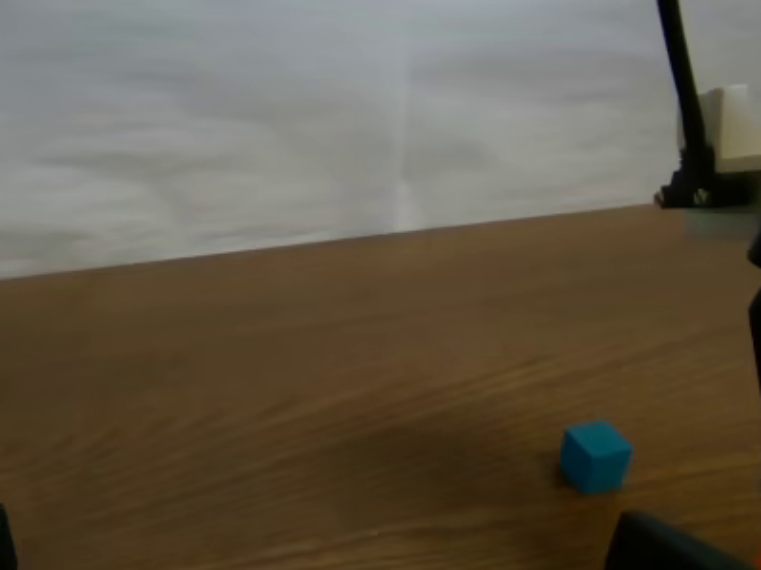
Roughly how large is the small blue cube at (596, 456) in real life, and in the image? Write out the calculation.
Actual size ≈ 3.9 cm
Edges: (596, 422), (596, 492)
Size in pixels = 492 − 422 = 70 px
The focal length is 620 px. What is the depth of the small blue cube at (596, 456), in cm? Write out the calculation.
Distance = focal length × actual size ÷ size in pixels = 620 × 3.9 ÷ 70 = 34.5 cm
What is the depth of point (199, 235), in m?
0.633
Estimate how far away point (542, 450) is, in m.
0.371
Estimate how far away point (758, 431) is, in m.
0.378
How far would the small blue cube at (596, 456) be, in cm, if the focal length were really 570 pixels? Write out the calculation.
Distance = focal length × actual size ÷ size in pixels = 570 × 3.9 ÷ 70 = 31.8 cm
